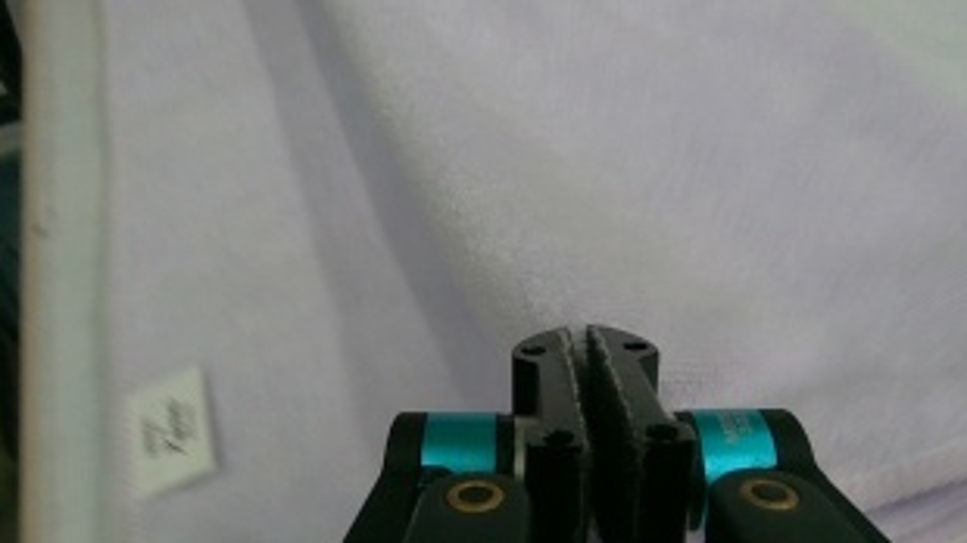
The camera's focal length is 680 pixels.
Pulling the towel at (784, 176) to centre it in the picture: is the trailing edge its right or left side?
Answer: right
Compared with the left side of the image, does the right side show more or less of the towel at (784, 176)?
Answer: more
